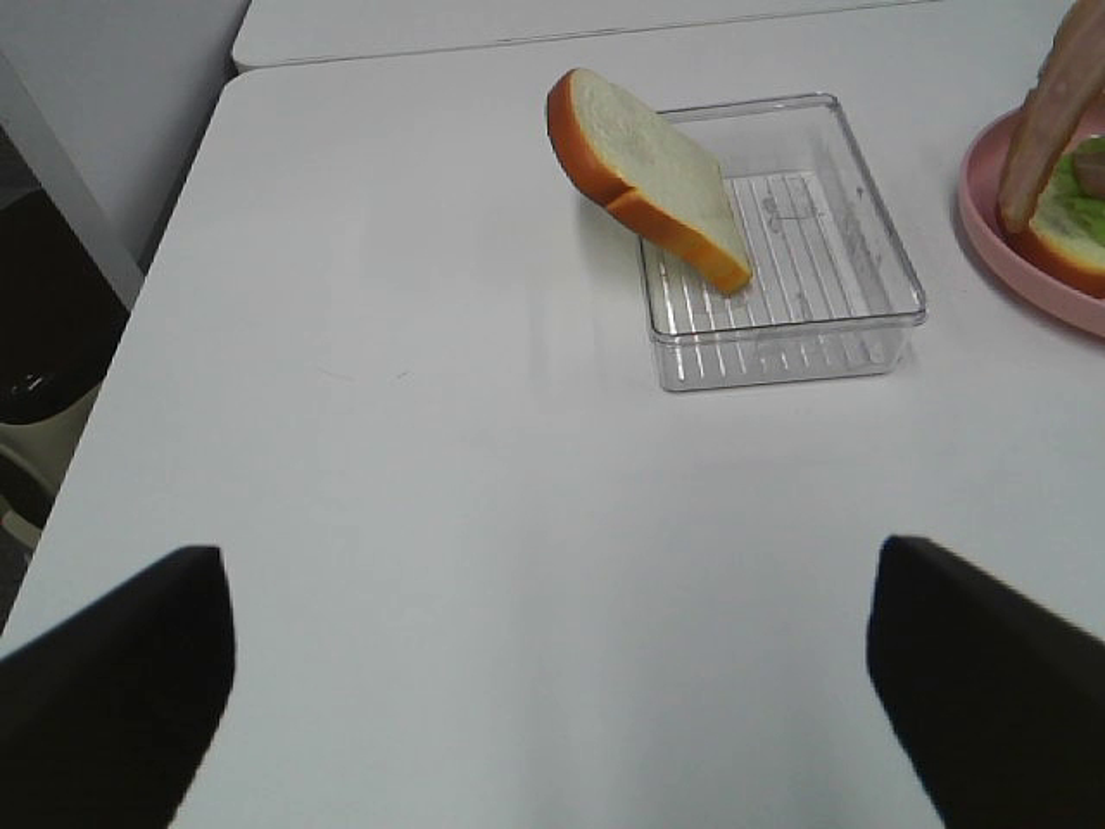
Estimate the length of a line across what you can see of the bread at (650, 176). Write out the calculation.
True size: about 13.9 cm
Opposite edges: (548, 99), (747, 249)
Size in pixels = sqrt((747 - 548)^2 + (249 - 99)^2) = 249 px
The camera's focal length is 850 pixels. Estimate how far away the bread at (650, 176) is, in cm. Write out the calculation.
Depth = focal length * true size / size in pixels = 850 * 13.9 / 249 = 47.4 cm
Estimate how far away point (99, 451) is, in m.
0.456
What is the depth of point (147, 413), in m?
0.470
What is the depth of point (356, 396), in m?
0.464
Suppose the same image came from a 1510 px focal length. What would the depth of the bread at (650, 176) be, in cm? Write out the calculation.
Depth = focal length * true size / size in pixels = 1510 * 13.9 / 249 = 84.3 cm
